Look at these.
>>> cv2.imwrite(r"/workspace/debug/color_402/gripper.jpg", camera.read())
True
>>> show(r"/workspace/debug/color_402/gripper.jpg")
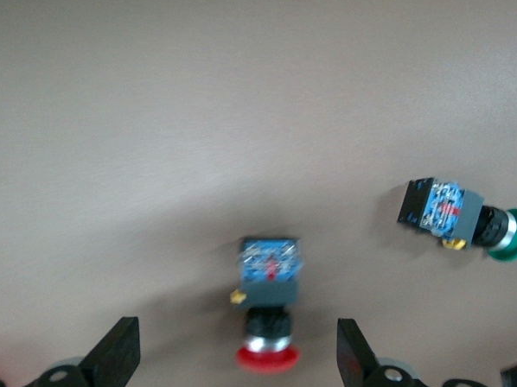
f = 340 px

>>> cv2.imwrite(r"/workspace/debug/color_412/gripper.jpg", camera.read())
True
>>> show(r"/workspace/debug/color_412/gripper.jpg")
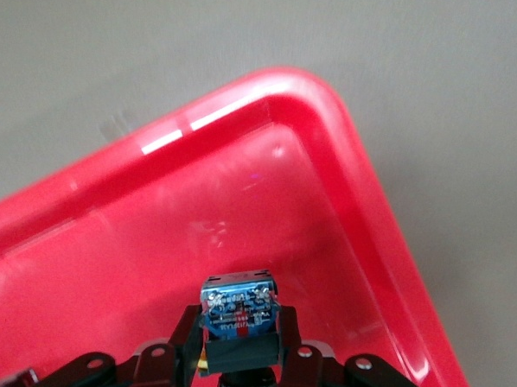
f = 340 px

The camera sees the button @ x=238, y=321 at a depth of 14.7 cm.
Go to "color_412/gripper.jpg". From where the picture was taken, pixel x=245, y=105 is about 16.7 cm away.
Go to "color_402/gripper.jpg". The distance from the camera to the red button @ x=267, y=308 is 20.3 cm.
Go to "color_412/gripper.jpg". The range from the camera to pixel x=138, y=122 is 19.5 cm.
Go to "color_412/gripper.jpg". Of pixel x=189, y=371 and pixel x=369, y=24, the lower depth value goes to pixel x=189, y=371.
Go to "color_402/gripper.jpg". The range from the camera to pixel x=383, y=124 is 24.0 cm.
